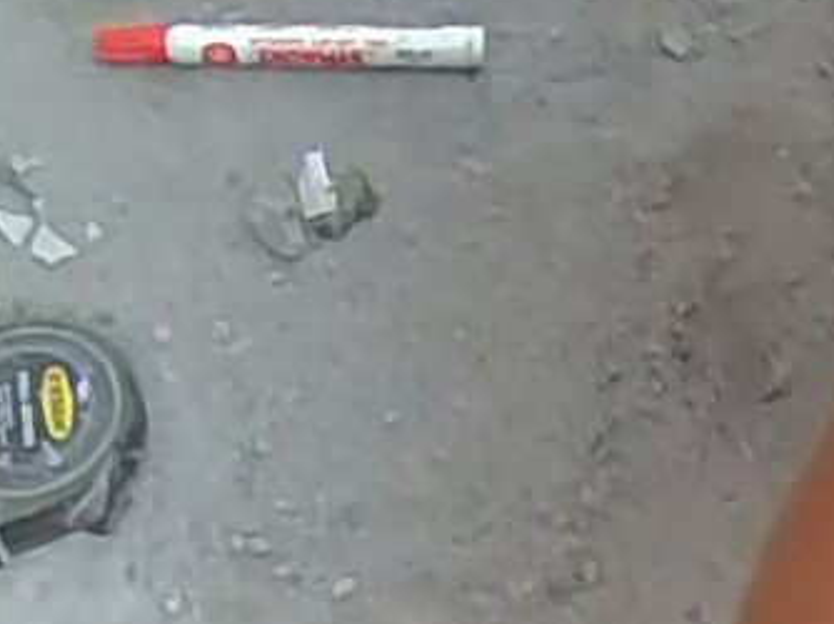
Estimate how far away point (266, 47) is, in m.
0.642
